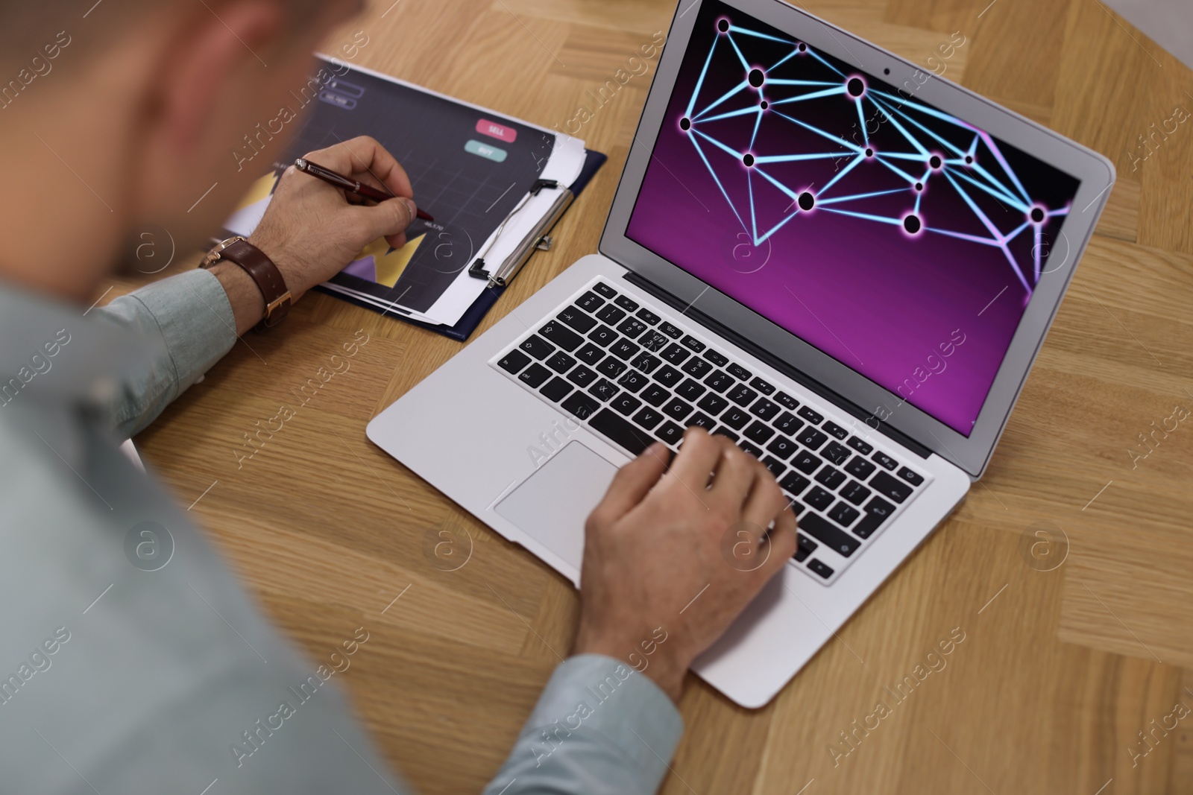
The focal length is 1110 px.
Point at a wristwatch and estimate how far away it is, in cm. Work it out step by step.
Position in the image: (258, 276)
Opposite edges: (224, 241), (286, 312)
Size in the image = sqrt((286 - 224)^2 + (312 - 241)^2) = 94 px
True size: about 6.9 cm
Depth = focal length * true size / size in the image = 1110 * 6.9 / 94 = 81.5 cm
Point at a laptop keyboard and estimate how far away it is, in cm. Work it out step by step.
Position in the image: (719, 397)
Opposite edges: (540, 322), (898, 512)
Size in the image = sqrt((898 - 540)^2 + (512 - 322)^2) = 405 px
True size: about 27.1 cm
Depth = focal length * true size / size in the image = 1110 * 27.1 / 405 = 74.3 cm
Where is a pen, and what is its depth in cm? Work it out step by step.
Position in the image: (347, 184)
Opposite edges: (295, 161), (433, 218)
Size in the image = sqrt((433 - 295)^2 + (218 - 161)^2) = 149 px
True size: about 11.4 cm
Depth = focal length * true size / size in the image = 1110 * 11.4 / 149 = 84.9 cm
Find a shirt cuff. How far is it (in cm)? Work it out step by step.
Position in the image: (612, 711)
Opposite edges: (552, 679), (678, 744)
Size in the image = sqrt((678 - 552)^2 + (744 - 679)^2) = 142 px
True size: about 8.0 cm
Depth = focal length * true size / size in the image = 1110 * 8.0 / 142 = 62.5 cm
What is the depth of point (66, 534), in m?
0.668
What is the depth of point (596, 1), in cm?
105.5
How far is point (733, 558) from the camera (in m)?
0.656
